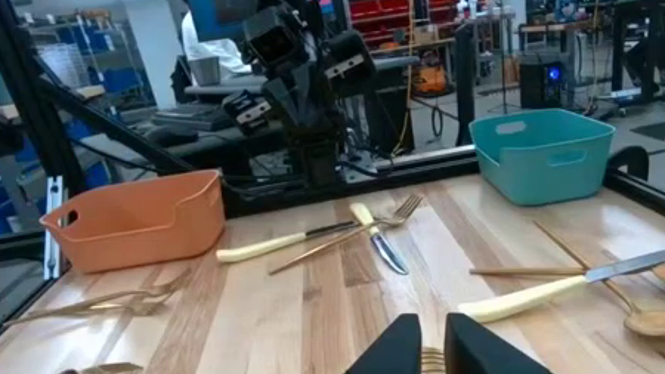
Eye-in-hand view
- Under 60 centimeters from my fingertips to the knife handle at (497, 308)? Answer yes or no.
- yes
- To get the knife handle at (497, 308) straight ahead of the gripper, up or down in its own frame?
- down
